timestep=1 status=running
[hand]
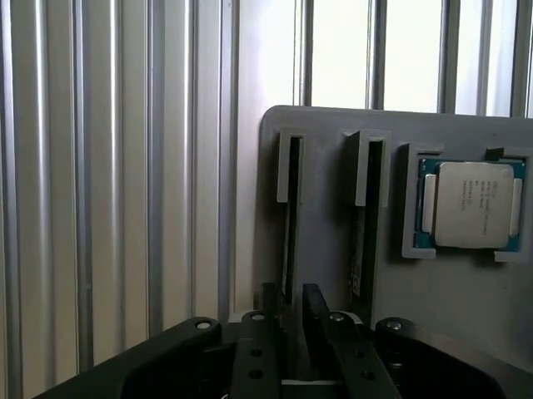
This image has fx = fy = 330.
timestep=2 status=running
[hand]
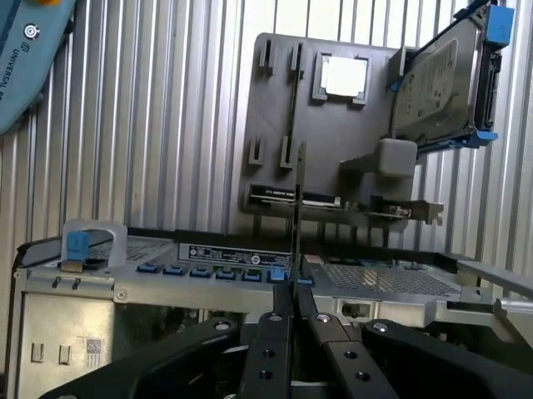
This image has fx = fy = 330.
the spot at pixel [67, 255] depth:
23.8 centimetres
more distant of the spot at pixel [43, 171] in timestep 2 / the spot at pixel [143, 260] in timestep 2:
the spot at pixel [43, 171] in timestep 2
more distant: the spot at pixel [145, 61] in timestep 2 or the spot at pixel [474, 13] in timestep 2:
the spot at pixel [145, 61] in timestep 2
